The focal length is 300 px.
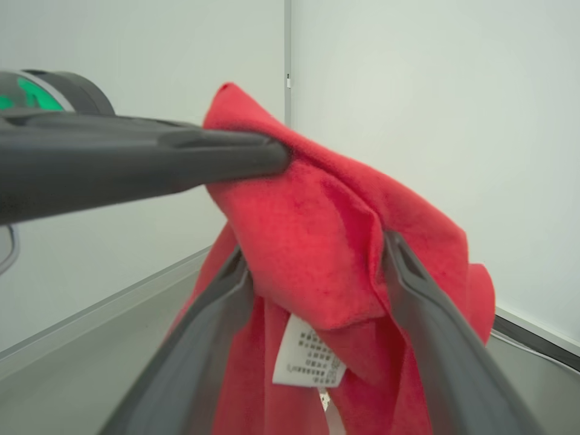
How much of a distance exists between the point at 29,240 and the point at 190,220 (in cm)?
31.0

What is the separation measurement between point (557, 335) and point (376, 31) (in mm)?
757

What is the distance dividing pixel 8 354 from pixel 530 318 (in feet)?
3.40

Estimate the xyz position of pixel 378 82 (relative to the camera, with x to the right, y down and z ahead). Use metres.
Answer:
(0.210, -0.320, 0.686)

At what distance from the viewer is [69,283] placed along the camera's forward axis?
2.033ft

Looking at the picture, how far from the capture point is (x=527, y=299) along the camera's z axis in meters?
0.59

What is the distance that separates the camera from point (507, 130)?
1.725 feet

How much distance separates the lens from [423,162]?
66.8 cm

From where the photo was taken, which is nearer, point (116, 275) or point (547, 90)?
point (547, 90)

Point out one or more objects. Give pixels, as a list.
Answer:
- white label (309,359)

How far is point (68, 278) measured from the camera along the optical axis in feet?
2.02

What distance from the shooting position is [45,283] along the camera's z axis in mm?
589

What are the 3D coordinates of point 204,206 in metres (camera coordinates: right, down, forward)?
(-0.220, -0.028, 0.790)

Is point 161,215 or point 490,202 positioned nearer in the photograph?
point 490,202

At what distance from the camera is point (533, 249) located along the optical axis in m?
0.55

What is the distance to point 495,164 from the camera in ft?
1.83

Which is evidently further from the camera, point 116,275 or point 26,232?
point 116,275

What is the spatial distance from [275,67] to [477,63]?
1.604 feet
